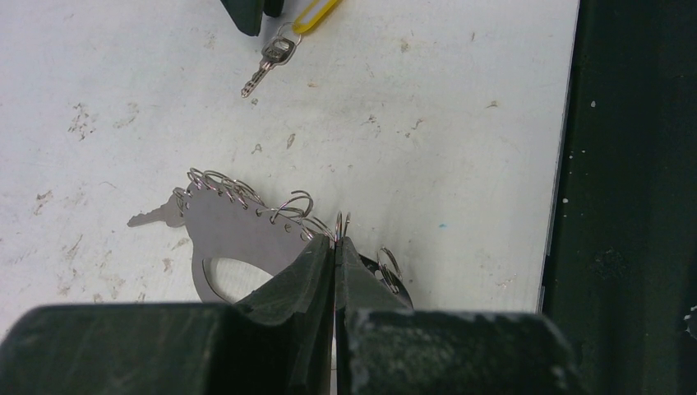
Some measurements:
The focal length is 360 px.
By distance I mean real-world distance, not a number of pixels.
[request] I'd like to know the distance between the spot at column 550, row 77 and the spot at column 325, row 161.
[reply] Approximately 13.9 centimetres.
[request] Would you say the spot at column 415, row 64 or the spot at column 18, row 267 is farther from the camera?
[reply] The spot at column 18, row 267.
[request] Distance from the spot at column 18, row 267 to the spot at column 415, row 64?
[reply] Approximately 32.0 centimetres.
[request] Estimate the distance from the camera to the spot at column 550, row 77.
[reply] Approximately 20.2 centimetres.
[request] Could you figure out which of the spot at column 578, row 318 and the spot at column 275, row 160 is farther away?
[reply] The spot at column 275, row 160.
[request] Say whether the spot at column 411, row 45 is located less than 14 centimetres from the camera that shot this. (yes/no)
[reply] No.
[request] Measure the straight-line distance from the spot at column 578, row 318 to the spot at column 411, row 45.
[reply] Approximately 18.2 centimetres.
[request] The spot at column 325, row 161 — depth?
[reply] Approximately 22.2 centimetres.
